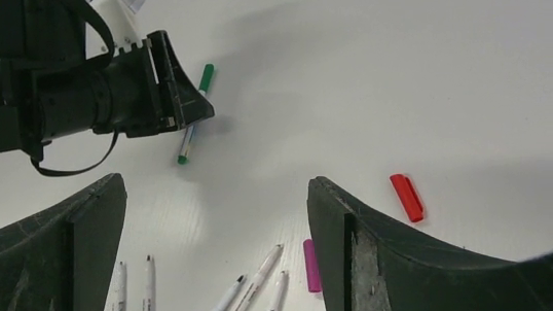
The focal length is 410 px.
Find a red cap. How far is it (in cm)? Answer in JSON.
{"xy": [405, 197], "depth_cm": 32.9}
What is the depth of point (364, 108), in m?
0.399
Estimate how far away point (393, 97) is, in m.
0.391
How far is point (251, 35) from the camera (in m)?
0.532
